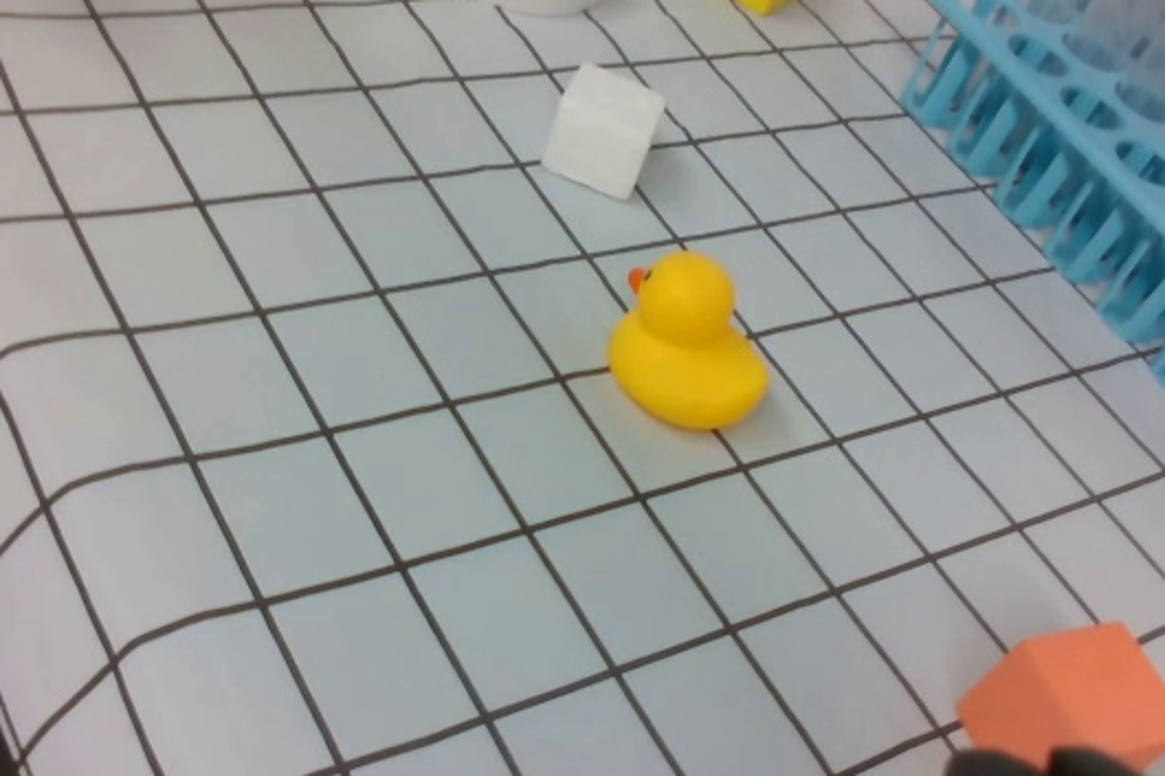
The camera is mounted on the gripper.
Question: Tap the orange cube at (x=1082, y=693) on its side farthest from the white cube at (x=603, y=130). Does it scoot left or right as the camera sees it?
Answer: left

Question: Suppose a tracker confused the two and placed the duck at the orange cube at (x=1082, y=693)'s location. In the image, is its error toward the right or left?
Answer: right

